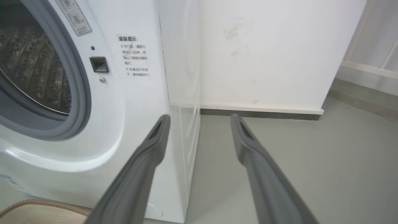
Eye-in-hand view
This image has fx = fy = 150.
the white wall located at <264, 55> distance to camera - 738 mm.
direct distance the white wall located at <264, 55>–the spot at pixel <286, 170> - 522 mm.
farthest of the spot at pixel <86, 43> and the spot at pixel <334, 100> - The spot at pixel <334, 100>.
